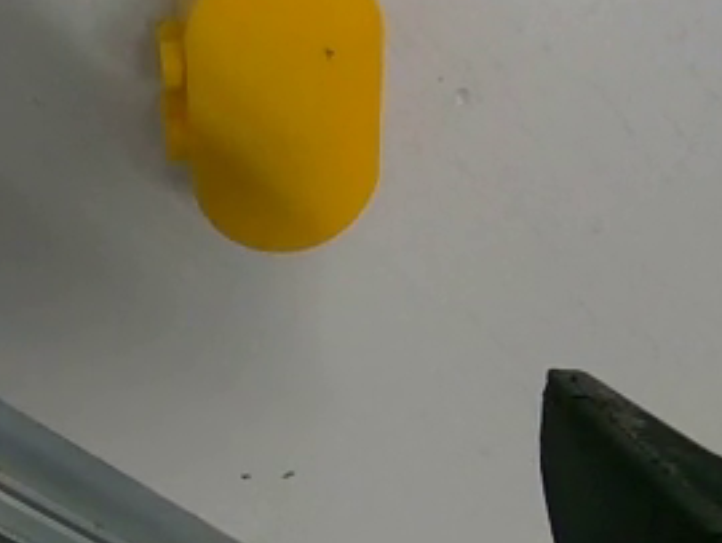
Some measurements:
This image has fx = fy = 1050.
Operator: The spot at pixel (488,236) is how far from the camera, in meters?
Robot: Depth: 0.267m.
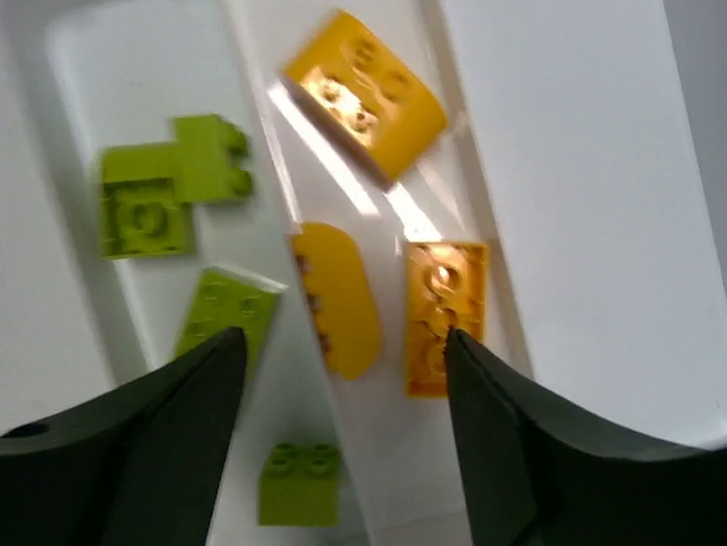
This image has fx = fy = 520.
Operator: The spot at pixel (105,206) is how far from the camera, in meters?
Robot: Depth: 0.206m.
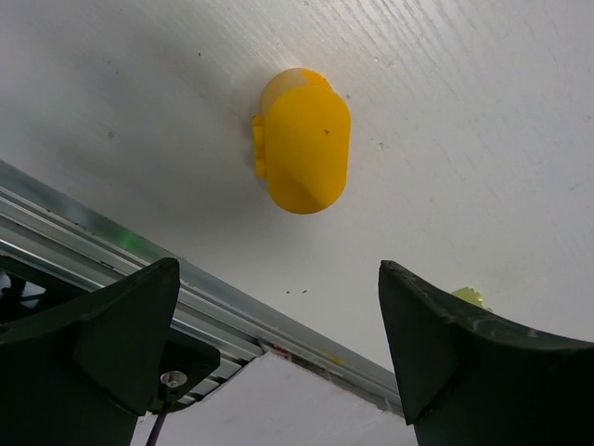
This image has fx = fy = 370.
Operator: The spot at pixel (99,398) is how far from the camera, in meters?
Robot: Depth: 0.089m.
